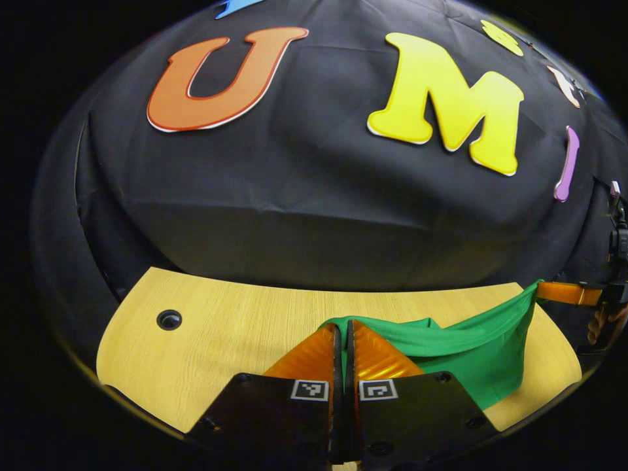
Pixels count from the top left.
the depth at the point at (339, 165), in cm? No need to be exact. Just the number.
29

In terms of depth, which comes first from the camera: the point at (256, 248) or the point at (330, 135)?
point at (330, 135)

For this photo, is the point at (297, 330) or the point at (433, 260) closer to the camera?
point at (297, 330)

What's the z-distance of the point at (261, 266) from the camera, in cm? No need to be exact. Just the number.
39

